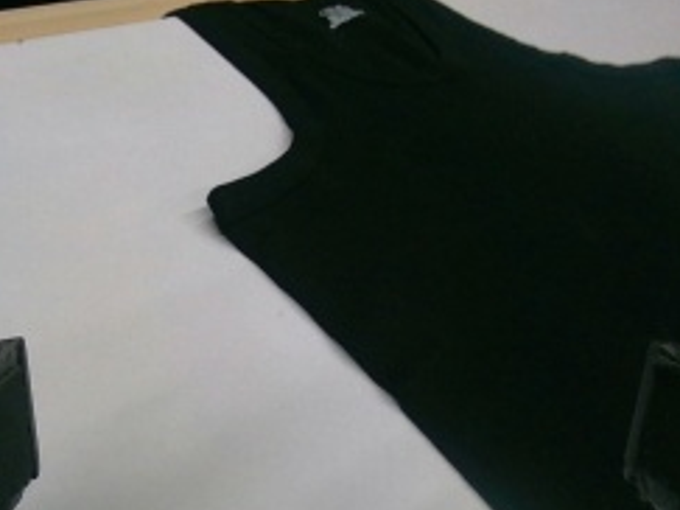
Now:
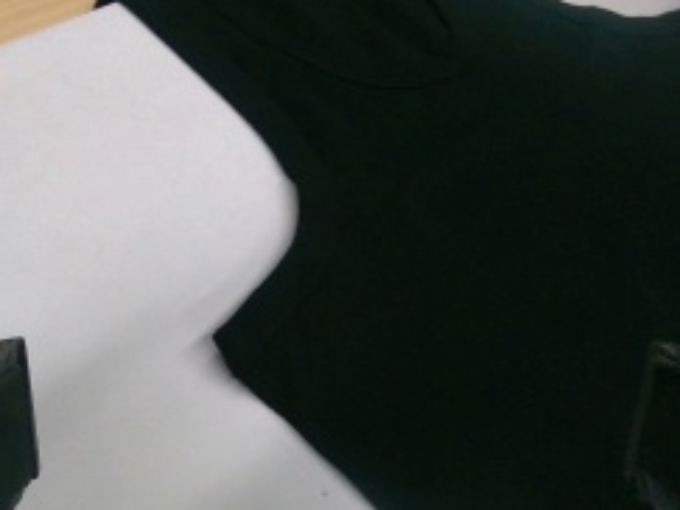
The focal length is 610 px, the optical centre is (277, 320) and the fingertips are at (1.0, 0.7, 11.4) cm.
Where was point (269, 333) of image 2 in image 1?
[251, 209]
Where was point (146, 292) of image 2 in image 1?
[162, 175]
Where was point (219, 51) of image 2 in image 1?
[250, 50]
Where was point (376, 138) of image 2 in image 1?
[365, 111]
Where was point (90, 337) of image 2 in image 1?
[113, 196]
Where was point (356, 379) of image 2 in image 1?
[320, 246]
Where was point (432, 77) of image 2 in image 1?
[420, 82]
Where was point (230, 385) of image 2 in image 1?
[217, 238]
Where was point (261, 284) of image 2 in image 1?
[250, 176]
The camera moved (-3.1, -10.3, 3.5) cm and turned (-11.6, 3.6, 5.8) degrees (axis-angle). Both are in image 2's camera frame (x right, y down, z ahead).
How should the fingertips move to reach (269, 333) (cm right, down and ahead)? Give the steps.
Same point in image 1: (251, 209)
Lens distortion: small
Without the rotation = (251, 209) rotated by (11.6, -3.6, -5.8) degrees = (191, 79)
Disparity in y = 79 - 333 = -254 px
Pixels from centre = 79 - 320 = -241 px
Depth = (focal length · move down - pixels from centre · move ahead) / disparity = (610 · (-10.3) - (-241) · 3.5) / (-254) = (-6283 - (-843.5)) / (-254) = -5439.5 / (-254) = 21.4 cm
Right of the camera = (x - centre x) · depth / focal length = (269 - 277) · 21.4 / 610 = -0.3 cm
Down from the camera = (y - centre y) · depth / focal length = (333 - 320) · 21.4 / 610 = 0.5 cm
From the fingertips = (right, down, depth) - fingertips = (-0.3, 0.5, 21.4) - (1.0, 0.7, 11.4) = (-1.3, -0.2, 10.0) cm
Between the fingers? no
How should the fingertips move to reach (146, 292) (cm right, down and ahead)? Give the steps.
Same point in image 1: (162, 175)
Lens distortion: small
Without the rotation = (162, 175) rotated by (11.6, -3.6, -5.8) degrees = (90, 49)
Disparity in y = 49 - 292 = -243 px
Pixels from centre = 49 - 320 = -271 px
Depth = (focal length · move down - pixels from centre · move ahead) / disparity = (610 · (-10.3) - (-271) · 3.5) / (-243) = (-6283 - (-948.5)) / (-243) = -5334.5 / (-243) = 22.0 cm
Right of the camera = (x - centre x) · depth / focal length = (146 - 277) · 22.0 / 610 = -4.7 cm
Down from the camera = (y - centre y) · depth / focal length = (292 - 320) · 22.0 / 610 = -1.0 cm
From the fingertips = (right, down, depth) - fingertips = (-4.7, -1.0, 22.0) - (1.0, 0.7, 11.4) = (-5.7, -1.7, 10.6) cm
Between the fingers? no
